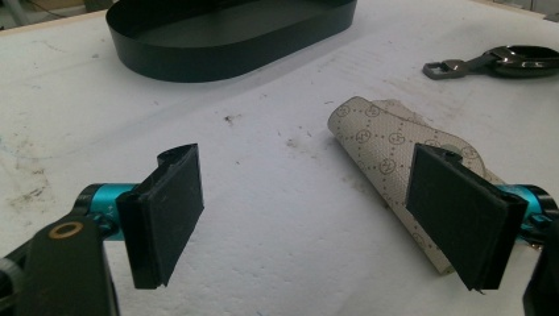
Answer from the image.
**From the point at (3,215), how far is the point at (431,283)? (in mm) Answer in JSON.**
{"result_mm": 210}

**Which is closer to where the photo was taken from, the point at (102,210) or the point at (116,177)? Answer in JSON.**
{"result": "point at (102,210)"}

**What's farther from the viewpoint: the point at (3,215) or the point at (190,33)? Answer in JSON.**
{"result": "point at (190,33)"}

